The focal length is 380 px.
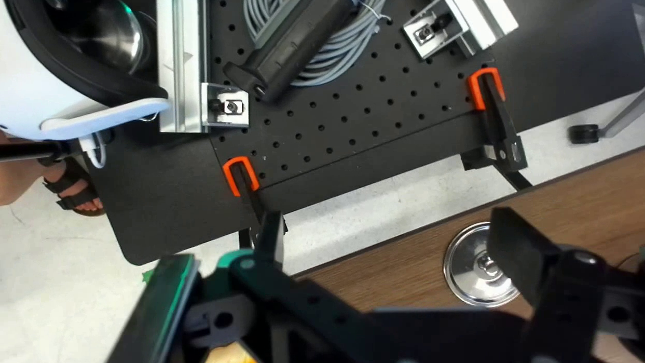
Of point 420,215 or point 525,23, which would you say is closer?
point 525,23

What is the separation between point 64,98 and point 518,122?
42.0cm

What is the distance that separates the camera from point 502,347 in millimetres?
82

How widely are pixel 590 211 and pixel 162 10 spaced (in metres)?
0.49

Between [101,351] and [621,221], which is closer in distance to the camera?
[621,221]

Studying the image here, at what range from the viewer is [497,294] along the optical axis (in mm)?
431

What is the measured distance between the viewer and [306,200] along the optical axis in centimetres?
42.2

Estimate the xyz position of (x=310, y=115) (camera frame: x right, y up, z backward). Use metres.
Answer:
(-0.013, 0.071, -0.410)

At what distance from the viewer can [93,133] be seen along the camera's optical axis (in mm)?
317

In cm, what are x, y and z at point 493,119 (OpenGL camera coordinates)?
(17.9, 6.5, -39.8)

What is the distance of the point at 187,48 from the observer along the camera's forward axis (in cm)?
36.3

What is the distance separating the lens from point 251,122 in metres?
0.41

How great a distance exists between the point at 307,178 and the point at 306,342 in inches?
13.26

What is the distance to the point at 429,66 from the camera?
0.40m

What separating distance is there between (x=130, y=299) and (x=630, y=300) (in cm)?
135.5

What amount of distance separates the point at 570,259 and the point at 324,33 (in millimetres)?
292

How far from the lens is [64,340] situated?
1.23 metres

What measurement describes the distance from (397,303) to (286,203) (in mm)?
172

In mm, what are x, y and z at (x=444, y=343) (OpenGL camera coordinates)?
(27, -36, -84)

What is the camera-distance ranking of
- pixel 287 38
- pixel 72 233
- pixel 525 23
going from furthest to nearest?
pixel 72 233
pixel 525 23
pixel 287 38

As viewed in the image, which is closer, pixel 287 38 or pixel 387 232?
pixel 287 38

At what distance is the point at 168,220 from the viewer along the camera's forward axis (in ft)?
1.40

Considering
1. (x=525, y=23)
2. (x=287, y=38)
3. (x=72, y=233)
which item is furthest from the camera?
(x=72, y=233)
